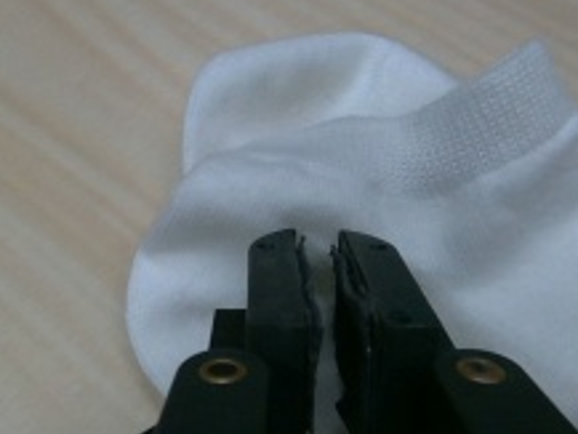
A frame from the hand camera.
How far does the folded white sock located at [446, 217] lie from the point of view of this shot? 105mm
Give me the depth of the point at [259, 163]. 113mm
How far off is the point at [368, 14] from the folded white sock located at [446, 217]? 70mm
